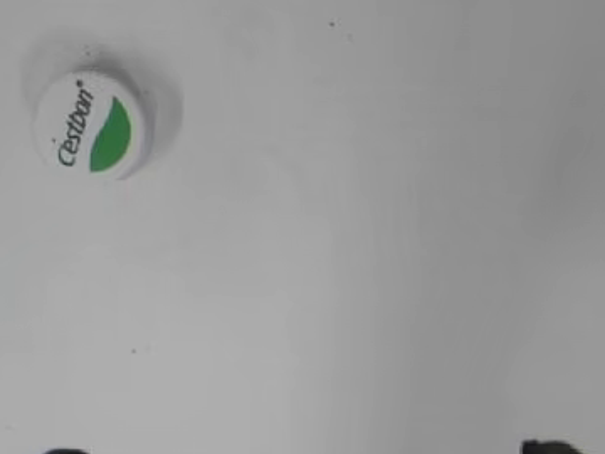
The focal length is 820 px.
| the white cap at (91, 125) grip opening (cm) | 3.1 |
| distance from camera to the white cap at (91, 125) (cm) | 22.4 |
